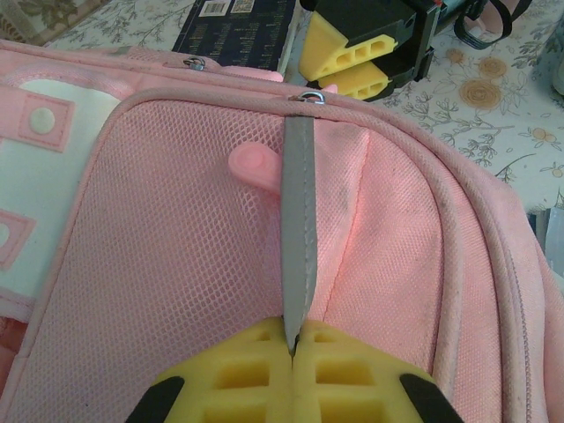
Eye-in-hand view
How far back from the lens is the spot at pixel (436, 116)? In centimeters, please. Roughly 32.7 cm from the viewpoint.
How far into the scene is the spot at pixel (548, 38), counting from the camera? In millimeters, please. 362 mm or so.
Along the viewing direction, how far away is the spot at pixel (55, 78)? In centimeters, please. About 16.0 cm.
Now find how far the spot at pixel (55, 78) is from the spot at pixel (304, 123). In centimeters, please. 12.6 cm or so.
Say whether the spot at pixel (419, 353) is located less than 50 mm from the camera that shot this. No.
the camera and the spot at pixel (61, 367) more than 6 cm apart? Yes.
